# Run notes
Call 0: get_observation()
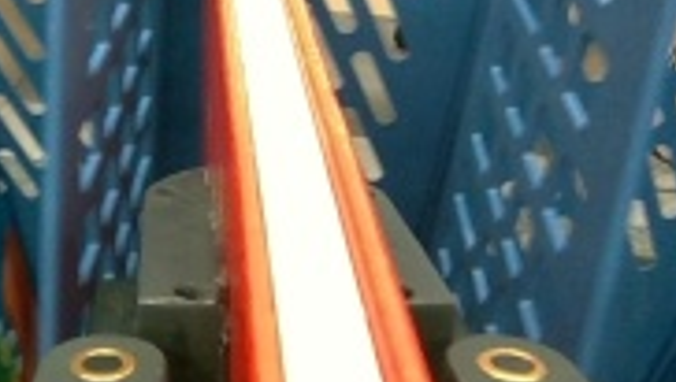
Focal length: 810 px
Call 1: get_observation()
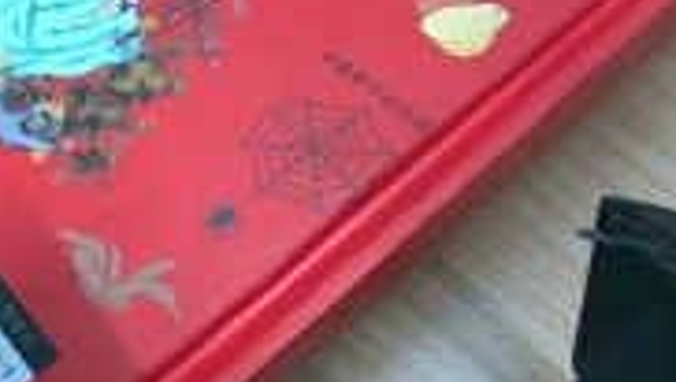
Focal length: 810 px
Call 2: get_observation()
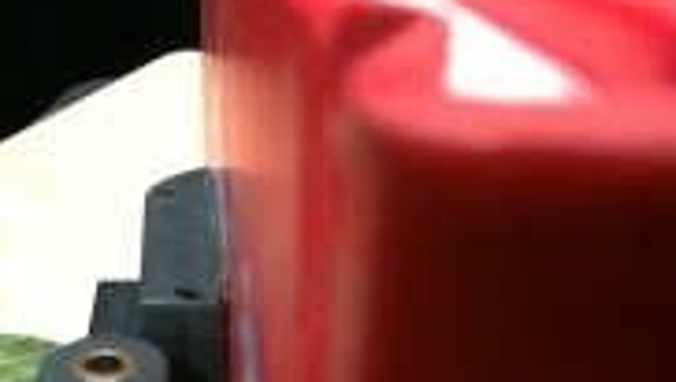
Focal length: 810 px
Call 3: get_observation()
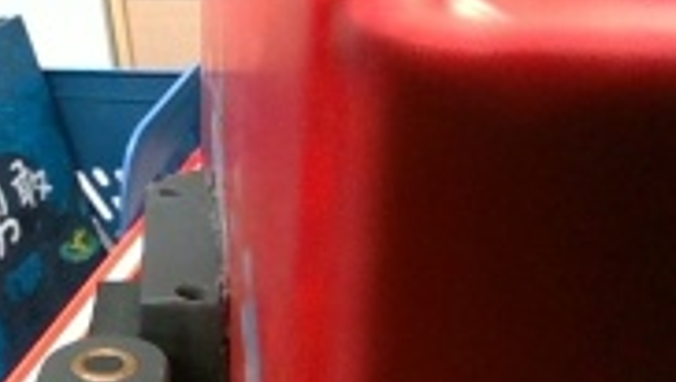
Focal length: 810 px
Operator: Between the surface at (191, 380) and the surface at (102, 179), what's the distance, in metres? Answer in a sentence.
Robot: The estimated distance from the surface at (102, 179) to the surface at (191, 380) is 0.268 meters.
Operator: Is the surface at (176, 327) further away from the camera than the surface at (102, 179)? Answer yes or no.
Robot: No.
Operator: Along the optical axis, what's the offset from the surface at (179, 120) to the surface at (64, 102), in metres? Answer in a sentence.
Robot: From the camera, the surface at (64, 102) is more distant than the surface at (179, 120) by 0.043 meters.
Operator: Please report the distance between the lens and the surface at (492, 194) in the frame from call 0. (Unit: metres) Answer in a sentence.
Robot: Relative to the camera, the surface at (492, 194) in the frame from call 0 sits at a depth of 0.184 meters.
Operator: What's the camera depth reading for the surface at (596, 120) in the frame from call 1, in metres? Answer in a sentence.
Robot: The range from the camera to the surface at (596, 120) in the frame from call 1 is 0.154 meters.
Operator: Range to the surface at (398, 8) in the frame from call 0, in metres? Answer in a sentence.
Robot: In camera coordinates, the surface at (398, 8) in the frame from call 0 has a depth of 0.207 meters.
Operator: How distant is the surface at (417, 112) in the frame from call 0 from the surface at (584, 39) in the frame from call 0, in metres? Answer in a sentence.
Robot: The Euclidean distance from the surface at (584, 39) in the frame from call 0 to the surface at (417, 112) in the frame from call 0 measures 0.084 meters.
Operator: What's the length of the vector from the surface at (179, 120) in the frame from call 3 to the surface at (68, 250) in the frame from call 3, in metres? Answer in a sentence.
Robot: The surface at (68, 250) in the frame from call 3 lies at a distance from the surface at (179, 120) in the frame from call 3 of about 0.087 meters.
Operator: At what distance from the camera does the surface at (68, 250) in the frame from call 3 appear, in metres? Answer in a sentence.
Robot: The surface at (68, 250) in the frame from call 3 is at a depth of 0.327 meters.
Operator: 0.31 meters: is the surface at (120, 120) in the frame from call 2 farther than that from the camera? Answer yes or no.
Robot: Yes.
